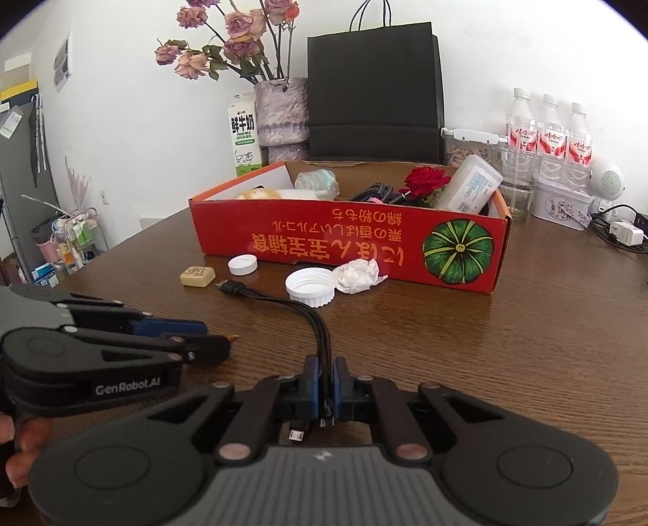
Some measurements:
Prompt: Tell me how far it is between the surface at (x=146, y=306) and the surface at (x=513, y=421). No need to be exact. Spell it out.
Response: thirty centimetres

Prompt: Could you estimate how far the black paper bag is from the camera? No need to be exact. Spell it out. If it isn't there, say missing.
Response: forty-five centimetres

Prompt: Give the depth of the surface at (x=525, y=261) relative to the camera. No need to be exact. Spell it out.
Response: twenty-eight centimetres

